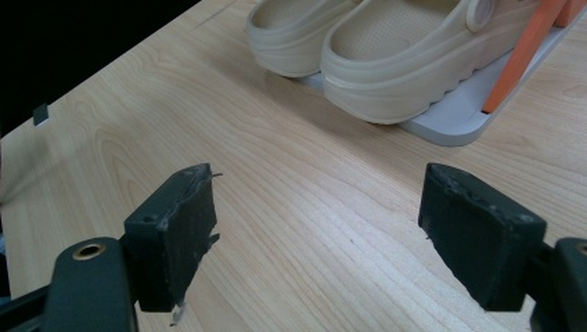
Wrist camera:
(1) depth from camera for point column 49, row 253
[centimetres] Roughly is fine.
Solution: Roughly 26 cm.
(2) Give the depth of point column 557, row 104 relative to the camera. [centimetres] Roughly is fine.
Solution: Roughly 21 cm.
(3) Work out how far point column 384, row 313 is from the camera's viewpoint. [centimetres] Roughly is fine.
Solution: Roughly 17 cm.
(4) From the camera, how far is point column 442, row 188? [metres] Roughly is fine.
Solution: Roughly 0.09 m.
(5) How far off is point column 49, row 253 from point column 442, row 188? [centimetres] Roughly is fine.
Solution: Roughly 32 cm.
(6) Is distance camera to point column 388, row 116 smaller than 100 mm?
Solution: No.
